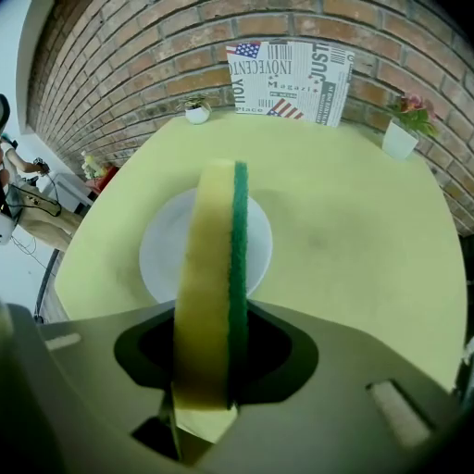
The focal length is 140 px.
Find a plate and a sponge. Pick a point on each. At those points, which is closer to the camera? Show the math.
Plate: at (162, 249), depth ≈ 16.1 cm
Sponge: at (210, 311), depth ≈ 7.1 cm
Compare the depths: 7.1 < 16.1
Closer to the camera: sponge
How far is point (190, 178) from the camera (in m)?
0.217
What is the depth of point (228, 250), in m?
0.085
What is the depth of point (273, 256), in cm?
13.7
